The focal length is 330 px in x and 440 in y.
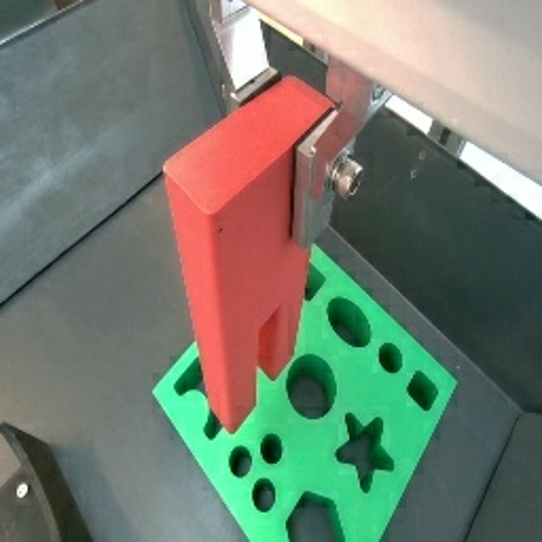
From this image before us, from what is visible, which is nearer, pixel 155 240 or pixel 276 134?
pixel 276 134

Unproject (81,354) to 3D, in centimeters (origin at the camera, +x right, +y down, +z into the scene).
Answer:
(-23.0, 7.9, 41.2)

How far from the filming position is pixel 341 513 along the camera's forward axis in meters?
0.298

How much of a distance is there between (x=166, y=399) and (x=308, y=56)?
0.346 m

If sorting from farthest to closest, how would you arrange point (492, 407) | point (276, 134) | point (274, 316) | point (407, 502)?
point (492, 407) → point (407, 502) → point (274, 316) → point (276, 134)

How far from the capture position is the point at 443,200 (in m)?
0.364

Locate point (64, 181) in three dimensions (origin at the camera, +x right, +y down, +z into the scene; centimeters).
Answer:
(-27.5, -9.3, 45.0)

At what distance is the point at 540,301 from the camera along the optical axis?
0.325 m

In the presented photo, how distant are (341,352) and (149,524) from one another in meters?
0.242

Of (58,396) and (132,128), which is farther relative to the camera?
(132,128)

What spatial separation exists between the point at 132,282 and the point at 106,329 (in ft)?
0.188

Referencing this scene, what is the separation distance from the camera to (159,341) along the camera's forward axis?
418mm

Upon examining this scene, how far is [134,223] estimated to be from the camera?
0.495 m

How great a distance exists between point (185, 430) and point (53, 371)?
0.198m

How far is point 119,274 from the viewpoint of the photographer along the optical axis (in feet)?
1.507

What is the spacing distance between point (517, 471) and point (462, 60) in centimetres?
39.6

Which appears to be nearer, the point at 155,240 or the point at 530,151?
the point at 530,151

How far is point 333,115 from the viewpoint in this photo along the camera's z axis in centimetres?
11.2

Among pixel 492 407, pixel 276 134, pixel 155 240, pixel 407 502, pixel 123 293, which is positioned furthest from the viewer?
pixel 155 240

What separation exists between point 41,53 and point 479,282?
555mm

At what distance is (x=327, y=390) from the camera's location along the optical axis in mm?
377

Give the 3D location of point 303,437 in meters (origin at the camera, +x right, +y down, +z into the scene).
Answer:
(0.038, 0.123, 0.325)

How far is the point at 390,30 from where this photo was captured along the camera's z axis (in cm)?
6.9
